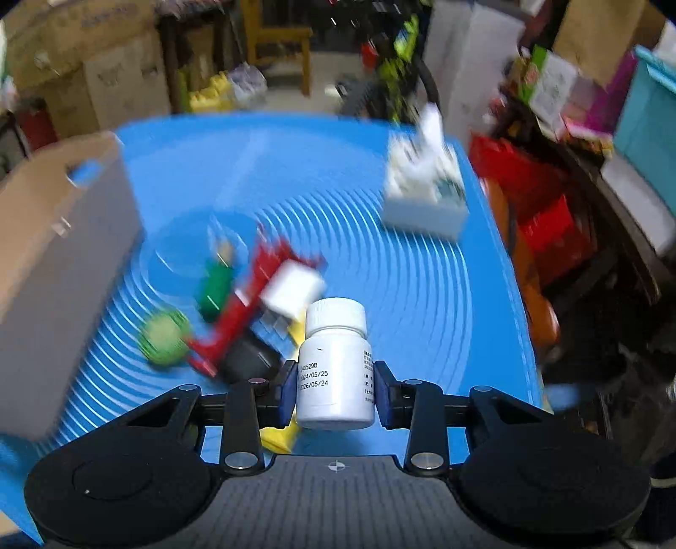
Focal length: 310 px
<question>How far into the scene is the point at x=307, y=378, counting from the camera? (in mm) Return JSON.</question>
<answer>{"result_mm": 126}</answer>
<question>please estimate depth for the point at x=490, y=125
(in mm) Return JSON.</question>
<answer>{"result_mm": 1045}</answer>
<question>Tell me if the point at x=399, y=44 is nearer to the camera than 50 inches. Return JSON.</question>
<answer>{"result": true}</answer>
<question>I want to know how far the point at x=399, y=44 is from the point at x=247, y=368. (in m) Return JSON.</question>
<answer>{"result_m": 1.033}</answer>
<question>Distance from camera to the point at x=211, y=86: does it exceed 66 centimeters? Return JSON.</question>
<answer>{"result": true}</answer>
